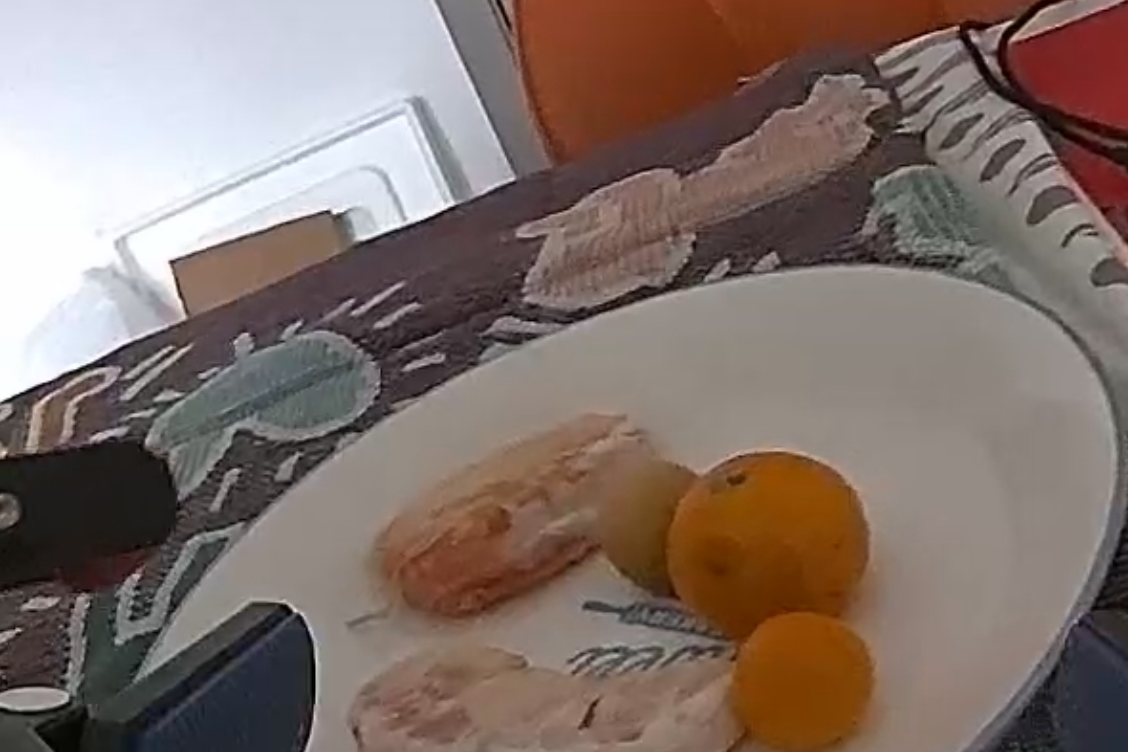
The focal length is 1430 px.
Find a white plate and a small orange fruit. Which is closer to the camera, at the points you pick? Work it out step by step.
White plate: at (947, 397), depth ~ 28.8 cm
Small orange fruit: at (800, 682), depth ~ 23.5 cm
Comparison: 23.5 < 28.8
Closer: small orange fruit
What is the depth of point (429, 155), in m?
1.813
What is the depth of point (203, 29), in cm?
175.2
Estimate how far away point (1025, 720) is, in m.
0.228
